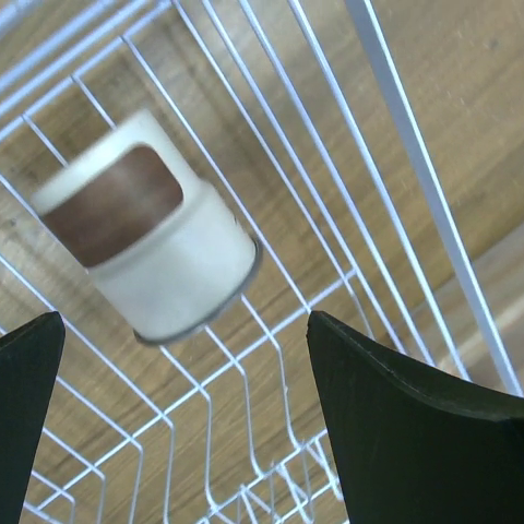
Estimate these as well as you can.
How far sideways must you move the gripper to be aligned with the dish rack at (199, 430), in millimeters?
Answer: Around 5 mm to the right.
How far forward is the dish rack, measured from the fingertips along where the gripper points, in millimeters?
Answer: The dish rack: 35 mm.
